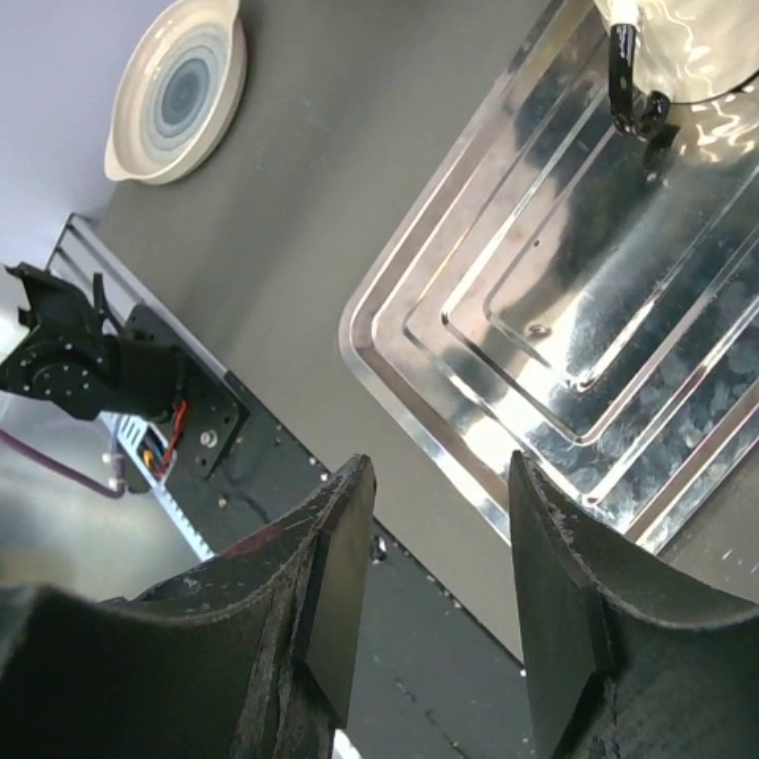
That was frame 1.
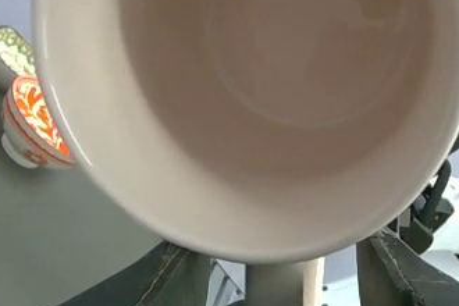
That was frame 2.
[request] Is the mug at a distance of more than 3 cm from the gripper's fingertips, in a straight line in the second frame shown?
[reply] Yep.
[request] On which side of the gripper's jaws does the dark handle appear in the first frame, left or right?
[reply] Right.
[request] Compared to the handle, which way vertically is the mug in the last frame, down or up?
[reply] Up.
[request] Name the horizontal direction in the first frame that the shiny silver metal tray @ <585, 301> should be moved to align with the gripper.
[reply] Left.
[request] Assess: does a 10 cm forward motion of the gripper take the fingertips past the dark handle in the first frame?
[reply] Nope.
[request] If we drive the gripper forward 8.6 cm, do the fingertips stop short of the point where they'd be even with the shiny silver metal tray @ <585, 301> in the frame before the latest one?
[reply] Yep.
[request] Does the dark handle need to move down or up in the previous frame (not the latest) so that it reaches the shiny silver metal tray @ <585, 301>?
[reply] Down.
